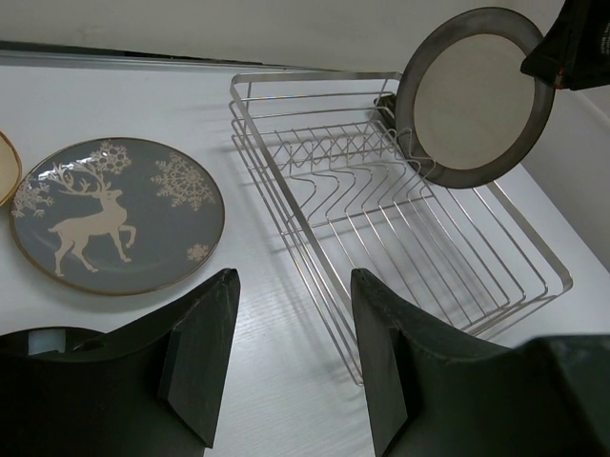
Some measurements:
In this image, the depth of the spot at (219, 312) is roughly 11.9 centimetres.
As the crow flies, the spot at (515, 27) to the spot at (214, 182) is 39.3 centimetres.
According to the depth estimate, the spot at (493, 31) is 43.5 centimetres from the camera.
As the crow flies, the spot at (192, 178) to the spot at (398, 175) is 33.8 centimetres.
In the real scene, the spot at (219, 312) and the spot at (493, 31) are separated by 48.1 centimetres, point to point.
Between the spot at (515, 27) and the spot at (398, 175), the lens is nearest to the spot at (515, 27).
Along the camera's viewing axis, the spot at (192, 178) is 46.6 centimetres out.
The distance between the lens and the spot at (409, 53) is 82.6 centimetres.
